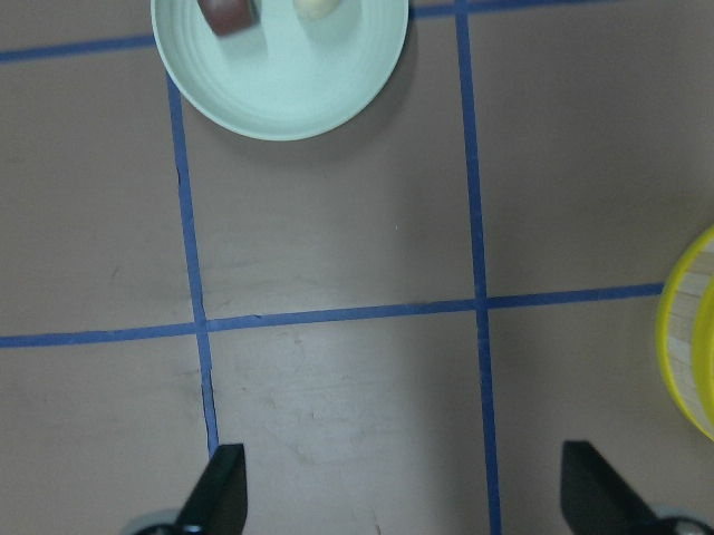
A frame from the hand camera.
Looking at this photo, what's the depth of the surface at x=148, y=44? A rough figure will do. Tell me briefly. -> Depth: 17 in.
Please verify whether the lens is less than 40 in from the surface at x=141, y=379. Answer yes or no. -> yes
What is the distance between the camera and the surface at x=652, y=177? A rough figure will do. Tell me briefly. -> Depth: 17 in.
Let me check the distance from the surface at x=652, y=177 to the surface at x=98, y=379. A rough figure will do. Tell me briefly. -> About 20 in, straight-line.
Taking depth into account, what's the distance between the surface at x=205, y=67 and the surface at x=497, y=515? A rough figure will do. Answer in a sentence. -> My estimate is 18 in.
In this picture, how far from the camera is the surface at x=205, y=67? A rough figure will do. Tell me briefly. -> Somewhere near 17 in.
